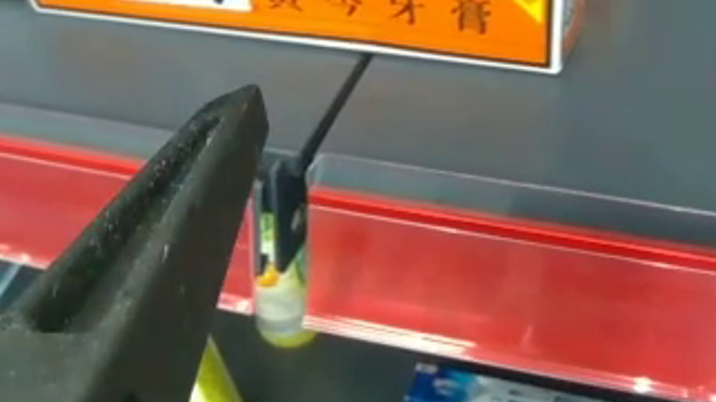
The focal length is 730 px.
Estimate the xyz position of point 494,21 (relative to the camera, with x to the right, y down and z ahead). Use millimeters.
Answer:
(41, -54, 214)

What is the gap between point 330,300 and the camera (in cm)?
21.2

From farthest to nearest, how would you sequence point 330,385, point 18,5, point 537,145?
point 330,385, point 18,5, point 537,145

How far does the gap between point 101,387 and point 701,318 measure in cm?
14.4

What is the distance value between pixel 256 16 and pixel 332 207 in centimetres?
8.2

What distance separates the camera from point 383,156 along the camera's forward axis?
0.206 metres

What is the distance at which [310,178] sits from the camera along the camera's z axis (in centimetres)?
20.7

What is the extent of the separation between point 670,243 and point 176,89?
154mm

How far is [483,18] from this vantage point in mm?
215

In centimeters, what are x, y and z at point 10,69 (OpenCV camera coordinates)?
(-11.0, -4.3, 25.8)

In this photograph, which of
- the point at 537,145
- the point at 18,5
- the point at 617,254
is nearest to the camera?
the point at 617,254

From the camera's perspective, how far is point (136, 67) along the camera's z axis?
0.819ft

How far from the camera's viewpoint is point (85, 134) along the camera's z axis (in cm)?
23.1

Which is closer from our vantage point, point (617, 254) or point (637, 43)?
point (617, 254)

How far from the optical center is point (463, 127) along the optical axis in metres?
0.209

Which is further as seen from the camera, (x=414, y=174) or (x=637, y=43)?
(x=637, y=43)

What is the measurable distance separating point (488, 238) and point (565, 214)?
0.070ft

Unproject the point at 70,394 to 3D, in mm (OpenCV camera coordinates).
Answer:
(-28, 19, 80)

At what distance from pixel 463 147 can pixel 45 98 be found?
0.130 m

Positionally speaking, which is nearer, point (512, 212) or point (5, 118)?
point (512, 212)

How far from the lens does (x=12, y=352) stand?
8.5cm

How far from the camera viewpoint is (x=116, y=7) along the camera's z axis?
0.885ft

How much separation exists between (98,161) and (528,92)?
12.7 centimetres
